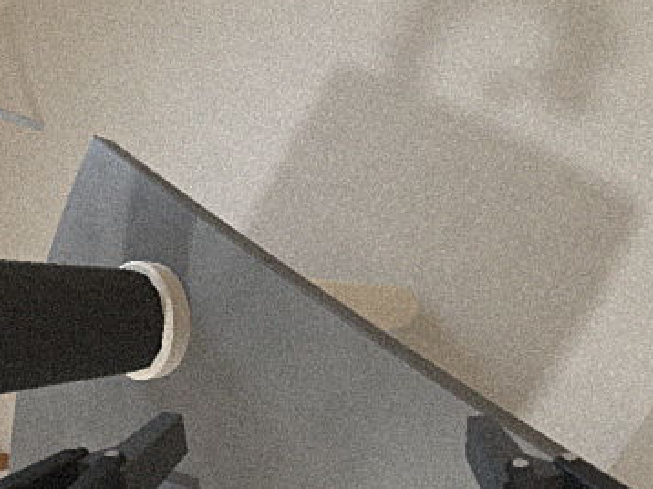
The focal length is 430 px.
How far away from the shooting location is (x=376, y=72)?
1.05m

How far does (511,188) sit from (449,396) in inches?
30.45

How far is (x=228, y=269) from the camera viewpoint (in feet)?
0.94

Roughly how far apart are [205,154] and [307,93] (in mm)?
369

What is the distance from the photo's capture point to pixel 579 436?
0.74m

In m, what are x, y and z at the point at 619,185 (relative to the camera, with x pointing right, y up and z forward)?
(0.629, 0.139, 0.773)

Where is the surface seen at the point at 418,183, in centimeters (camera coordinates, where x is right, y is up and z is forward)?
(21.2, 14.3, 97.2)

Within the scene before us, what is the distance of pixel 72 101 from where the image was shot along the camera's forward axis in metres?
1.72

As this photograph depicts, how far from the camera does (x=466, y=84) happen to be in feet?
3.11

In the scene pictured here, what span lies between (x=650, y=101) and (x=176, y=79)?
1438mm

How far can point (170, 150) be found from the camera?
1342 millimetres

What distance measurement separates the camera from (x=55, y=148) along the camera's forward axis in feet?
5.66

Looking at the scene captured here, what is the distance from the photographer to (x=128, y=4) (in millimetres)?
1642

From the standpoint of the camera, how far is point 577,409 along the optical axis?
0.76m

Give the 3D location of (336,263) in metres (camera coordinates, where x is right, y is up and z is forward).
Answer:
(0.024, -0.046, 1.037)
